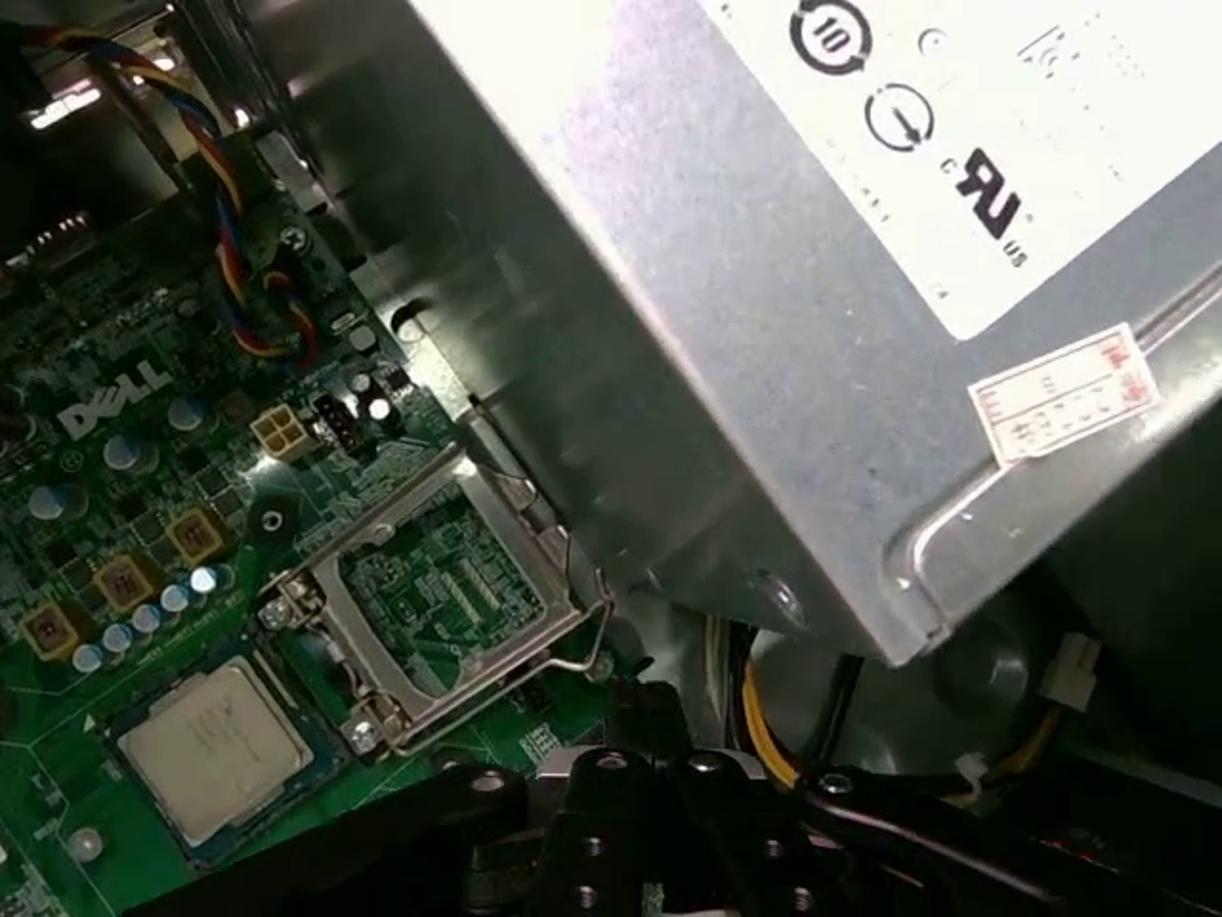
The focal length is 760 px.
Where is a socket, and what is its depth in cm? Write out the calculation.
Position in the image: (442, 593)
Edges: (354, 667), (533, 531)
Size in pixels = sqrt((533 - 354)**2 + (667 - 531)**2) = 225 px
True size ~ 5.4 cm
Distance = focal length * true size / size in pixels = 760 * 5.4 / 225 = 18.2 cm
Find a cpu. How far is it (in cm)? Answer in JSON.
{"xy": [212, 747], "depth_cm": 17.2}
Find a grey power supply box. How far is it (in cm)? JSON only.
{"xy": [764, 287], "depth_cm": 5.5}
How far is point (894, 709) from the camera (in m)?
0.212
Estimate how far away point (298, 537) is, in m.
0.185
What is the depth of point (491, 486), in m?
0.188
